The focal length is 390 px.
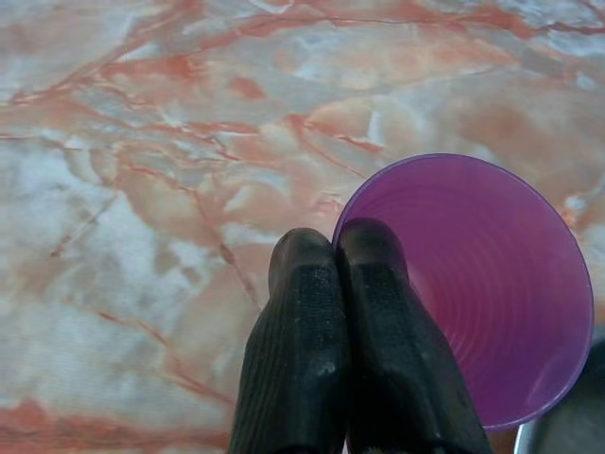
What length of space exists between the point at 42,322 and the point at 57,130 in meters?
0.121

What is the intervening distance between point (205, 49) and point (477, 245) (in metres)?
0.243

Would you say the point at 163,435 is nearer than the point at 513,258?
No

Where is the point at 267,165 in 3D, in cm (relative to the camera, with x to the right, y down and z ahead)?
(-2.2, -3.9, 22.9)

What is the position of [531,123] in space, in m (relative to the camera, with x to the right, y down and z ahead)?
(0.164, -0.077, 0.278)

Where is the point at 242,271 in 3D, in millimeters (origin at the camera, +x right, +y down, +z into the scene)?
(-30, 20, 191)

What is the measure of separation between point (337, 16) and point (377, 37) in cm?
4.1

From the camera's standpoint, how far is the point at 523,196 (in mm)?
114

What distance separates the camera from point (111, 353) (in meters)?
0.164

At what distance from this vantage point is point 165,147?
0.753 ft

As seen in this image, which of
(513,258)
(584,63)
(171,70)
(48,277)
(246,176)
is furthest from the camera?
(584,63)

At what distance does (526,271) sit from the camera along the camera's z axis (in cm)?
12.4

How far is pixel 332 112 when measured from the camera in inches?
10.31

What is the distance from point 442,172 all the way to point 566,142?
0.209 m

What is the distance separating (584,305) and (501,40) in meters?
0.315

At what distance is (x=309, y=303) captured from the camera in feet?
0.212

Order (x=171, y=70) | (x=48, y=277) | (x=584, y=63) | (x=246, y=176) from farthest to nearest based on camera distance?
(x=584, y=63) > (x=171, y=70) > (x=246, y=176) > (x=48, y=277)

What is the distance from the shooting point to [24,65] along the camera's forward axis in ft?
0.841

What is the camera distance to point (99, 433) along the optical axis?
0.487 feet

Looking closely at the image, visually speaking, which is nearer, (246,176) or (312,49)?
(246,176)

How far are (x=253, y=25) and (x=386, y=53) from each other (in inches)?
4.27

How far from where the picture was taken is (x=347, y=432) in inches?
2.63
